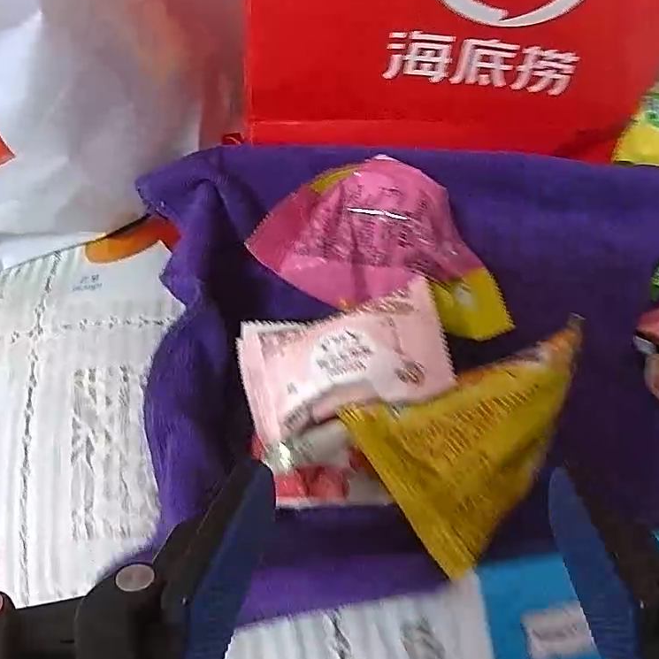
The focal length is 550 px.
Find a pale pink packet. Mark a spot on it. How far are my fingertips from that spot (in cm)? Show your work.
Where the fingertips would meet: pixel (410, 473), depth ≈ 13.1 cm
Pale pink packet: pixel (384, 349), depth ≈ 19.2 cm
Forward = object depth - fingertip depth = 19.2 - 13.1 = 6.1 cm
Right of the fingertips ≈ -0.9 cm
Down from the fingertips ≈ -2.8 cm
Total distance = √(forward² + right² + down²) = √(6.1² + (-0.9)² + (-2.8)²) = 6.8 cm
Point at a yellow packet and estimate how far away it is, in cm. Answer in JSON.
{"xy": [457, 457], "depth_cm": 17.0}
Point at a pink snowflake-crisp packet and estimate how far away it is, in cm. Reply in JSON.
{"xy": [369, 226], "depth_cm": 21.0}
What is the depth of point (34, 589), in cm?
15.8
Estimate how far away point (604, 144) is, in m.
0.303
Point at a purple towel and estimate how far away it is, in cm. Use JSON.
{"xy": [570, 238], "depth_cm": 30.5}
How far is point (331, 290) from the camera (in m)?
0.205
